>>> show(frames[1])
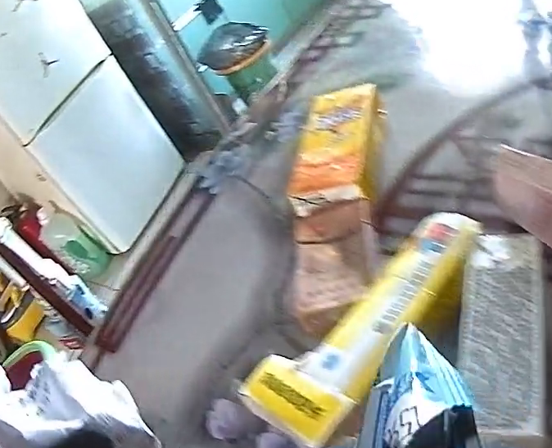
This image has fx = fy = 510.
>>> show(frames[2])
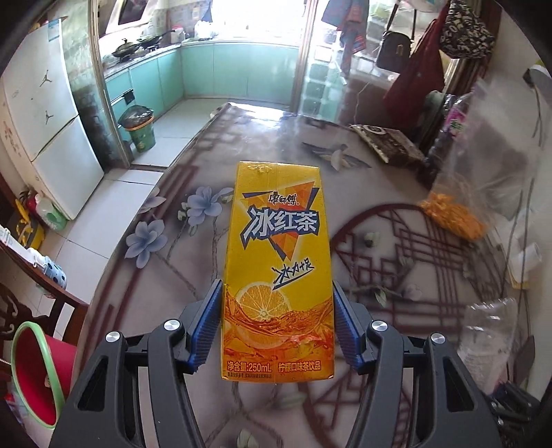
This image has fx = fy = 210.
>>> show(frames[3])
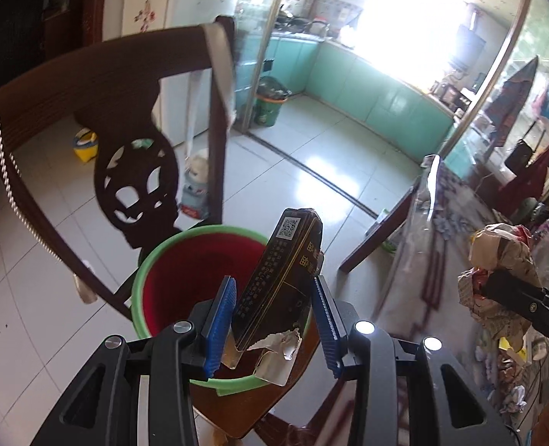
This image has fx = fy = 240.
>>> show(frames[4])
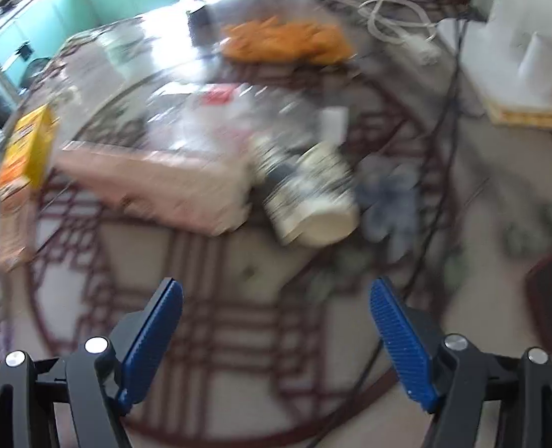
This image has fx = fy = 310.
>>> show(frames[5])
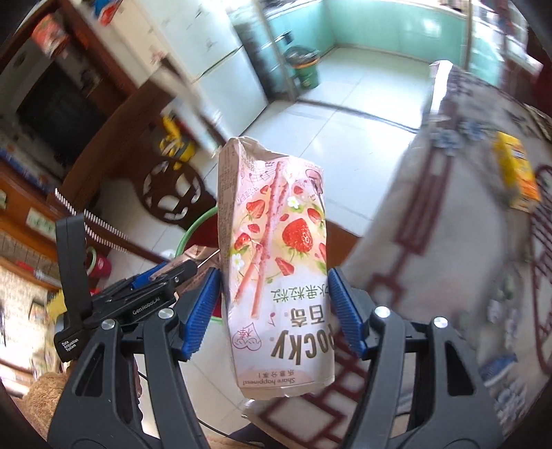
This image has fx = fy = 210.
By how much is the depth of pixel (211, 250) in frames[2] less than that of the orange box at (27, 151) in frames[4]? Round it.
4cm.
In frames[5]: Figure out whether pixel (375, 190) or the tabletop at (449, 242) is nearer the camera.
The tabletop at (449, 242).
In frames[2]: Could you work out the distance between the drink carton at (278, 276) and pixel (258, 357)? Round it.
4cm.
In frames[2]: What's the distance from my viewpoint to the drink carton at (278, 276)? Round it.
11cm.
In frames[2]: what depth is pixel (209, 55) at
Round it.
163cm.
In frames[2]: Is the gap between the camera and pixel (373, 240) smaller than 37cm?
Yes.
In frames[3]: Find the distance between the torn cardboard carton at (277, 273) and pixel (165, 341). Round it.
6cm.
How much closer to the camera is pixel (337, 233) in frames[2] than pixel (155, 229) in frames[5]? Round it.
121cm.
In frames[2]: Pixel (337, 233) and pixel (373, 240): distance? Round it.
5cm.
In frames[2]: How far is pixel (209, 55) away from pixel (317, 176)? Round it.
253cm.
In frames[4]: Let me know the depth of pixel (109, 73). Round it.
38cm.
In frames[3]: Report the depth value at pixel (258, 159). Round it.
156cm.
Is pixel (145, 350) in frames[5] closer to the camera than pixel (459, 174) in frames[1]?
Yes.
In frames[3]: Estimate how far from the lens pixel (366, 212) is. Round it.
151cm.
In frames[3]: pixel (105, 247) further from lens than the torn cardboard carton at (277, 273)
Yes.
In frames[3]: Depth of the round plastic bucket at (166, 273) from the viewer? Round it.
35cm.
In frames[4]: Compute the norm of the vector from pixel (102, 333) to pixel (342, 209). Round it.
21cm.
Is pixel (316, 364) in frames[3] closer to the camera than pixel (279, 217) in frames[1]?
No.
